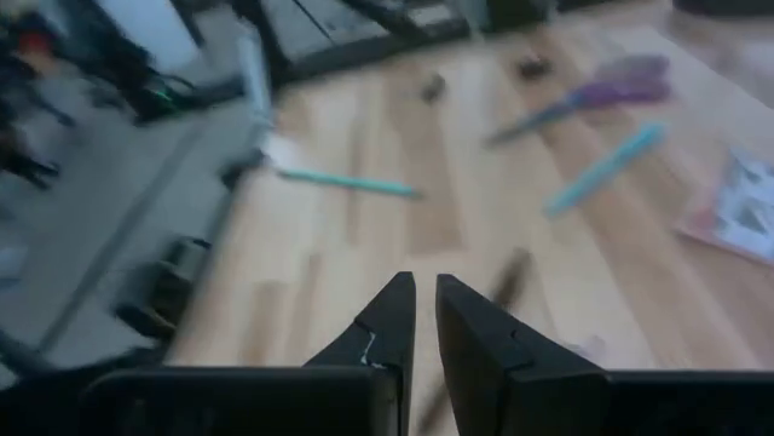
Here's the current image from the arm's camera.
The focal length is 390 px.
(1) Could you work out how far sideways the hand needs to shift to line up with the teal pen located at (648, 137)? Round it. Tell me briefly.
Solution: Probably 0.21 meters to the right.
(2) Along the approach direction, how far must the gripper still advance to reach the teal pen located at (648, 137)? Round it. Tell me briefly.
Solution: That'd be 0.24 meters.
